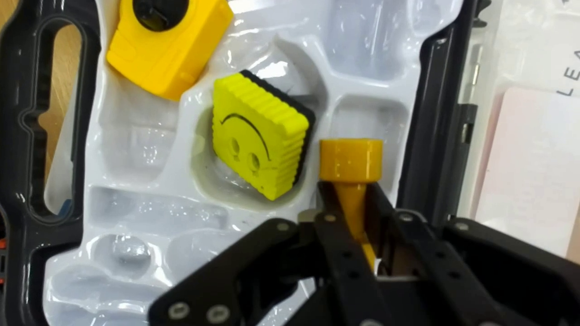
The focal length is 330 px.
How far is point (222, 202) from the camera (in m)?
0.176
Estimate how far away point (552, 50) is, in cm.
22.6
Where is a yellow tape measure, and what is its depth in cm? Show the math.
Position in the image: (167, 50)
Endpoints: (117, 28), (212, 53)
Size in pixels = sqrt((212 - 117)^2 + (53 - 28)^2) = 98 px
Real size: about 4.7 cm
Depth = focal length * real size / size in pixels = 330 * 4.7 / 98 = 15.8 cm
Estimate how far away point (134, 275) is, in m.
0.183
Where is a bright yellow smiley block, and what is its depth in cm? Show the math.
Position in the image: (258, 136)
Endpoints: (212, 104), (300, 162)
Size in pixels = sqrt((300 - 212)^2 + (162 - 104)^2) = 105 px
Real size: about 5.2 cm
Depth = focal length * real size / size in pixels = 330 * 5.2 / 105 = 16.3 cm
